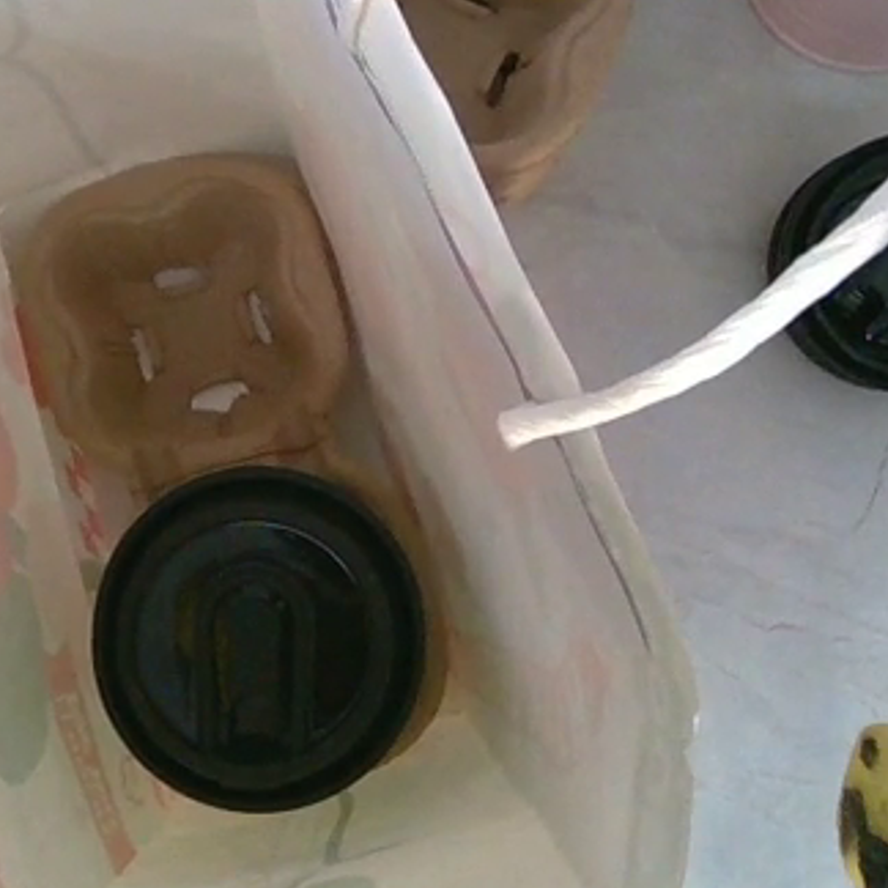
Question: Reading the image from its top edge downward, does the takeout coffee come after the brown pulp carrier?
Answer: yes

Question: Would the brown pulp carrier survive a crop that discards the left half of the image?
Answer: no

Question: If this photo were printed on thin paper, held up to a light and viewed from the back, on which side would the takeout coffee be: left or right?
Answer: right

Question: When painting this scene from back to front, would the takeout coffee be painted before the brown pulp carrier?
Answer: no

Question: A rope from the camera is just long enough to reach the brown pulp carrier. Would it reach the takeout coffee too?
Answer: yes

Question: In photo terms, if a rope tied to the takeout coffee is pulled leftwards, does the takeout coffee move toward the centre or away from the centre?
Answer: away from the centre

